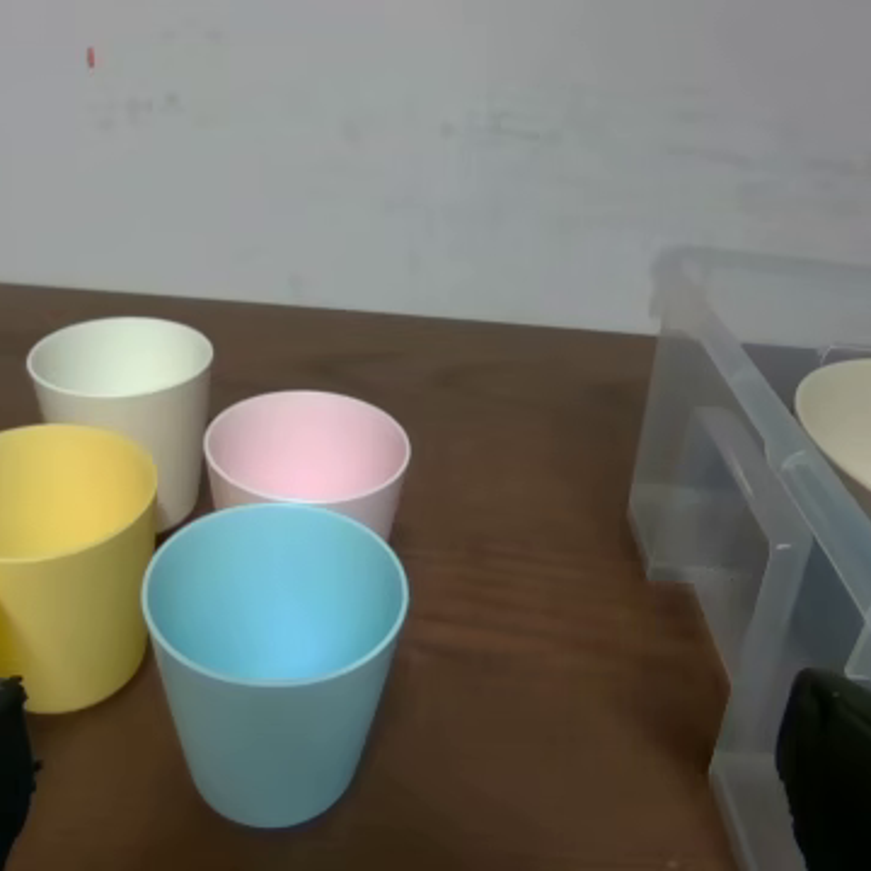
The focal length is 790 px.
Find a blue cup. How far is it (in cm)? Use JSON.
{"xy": [277, 654], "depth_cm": 28.5}
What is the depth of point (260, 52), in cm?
52.0
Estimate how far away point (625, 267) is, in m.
0.590
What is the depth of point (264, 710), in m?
0.205
